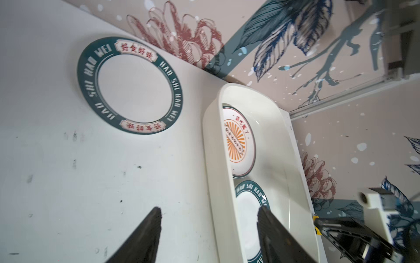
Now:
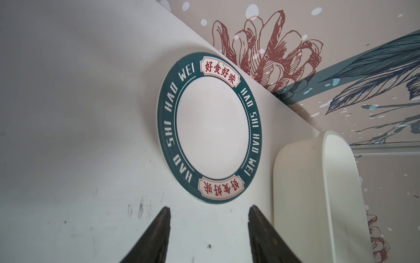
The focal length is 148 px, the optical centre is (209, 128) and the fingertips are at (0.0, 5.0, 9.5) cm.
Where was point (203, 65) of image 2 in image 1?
[119, 46]
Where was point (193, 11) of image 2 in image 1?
[108, 10]
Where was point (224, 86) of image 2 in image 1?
[144, 61]
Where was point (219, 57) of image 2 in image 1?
[133, 40]
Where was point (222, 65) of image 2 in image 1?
[137, 45]
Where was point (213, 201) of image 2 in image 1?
[133, 132]
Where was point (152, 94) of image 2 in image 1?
[73, 64]
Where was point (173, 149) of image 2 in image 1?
[95, 99]
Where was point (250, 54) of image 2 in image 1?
[166, 37]
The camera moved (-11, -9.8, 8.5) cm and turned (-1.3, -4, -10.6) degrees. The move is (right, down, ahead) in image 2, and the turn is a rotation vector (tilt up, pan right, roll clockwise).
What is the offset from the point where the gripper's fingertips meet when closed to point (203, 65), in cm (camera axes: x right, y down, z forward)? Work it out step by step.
Match in image 1: (119, 46)
Lens distortion: small
With the camera's turn undone = (119, 46) rotated by (1.3, 4, 10.6) degrees = (148, 31)
Parallax in x = 148 − 203 = -55 px
Pixels from centre = 148 − 209 = -61 px
Depth = (focal length × move right − pixels from centre × move ahead) ÷ parallax = (148 × (-11) − (-61) × 8.5) ÷ (-55) = (-1628 − (-518.5)) ÷ (-55) = -1109.5 ÷ (-55) = 20.2 cm
Right of the camera ≈ -0.7 cm
Down from the camera ≈ -8.1 cm
From the fingertips = (right, down, depth) − fingertips = (-0.7, -8.1, 20.2) − (0.0, 5.0, 9.5) = (-0.7, -13.1, 10.7) cm
Would the fingertips close on that exact spot? no
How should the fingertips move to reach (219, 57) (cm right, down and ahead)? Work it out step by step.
Match in image 1: (133, 40)
Lens distortion: small
With the camera's turn undone = (133, 40) rotated by (1.3, 4, 10.6) degrees = (162, 27)
Parallax in x = 162 − 219 = -57 px
Pixels from centre = 162 − 209 = -47 px
Depth = (focal length × move right − pixels from centre × move ahead) ÷ parallax = (148 × (-11) − (-47) × 8.5) ÷ (-57) = (-1628 − (-399.5)) ÷ (-57) = -1228.5 ÷ (-57) = 21.6 cm
Right of the camera ≈ 1.5 cm
Down from the camera ≈ -9.7 cm
From the fingertips = (right, down, depth) − fingertips = (1.5, -9.7, 21.6) − (0.0, 5.0, 9.5) = (1.5, -14.7, 12.1) cm
Would the fingertips close on that exact spot? no
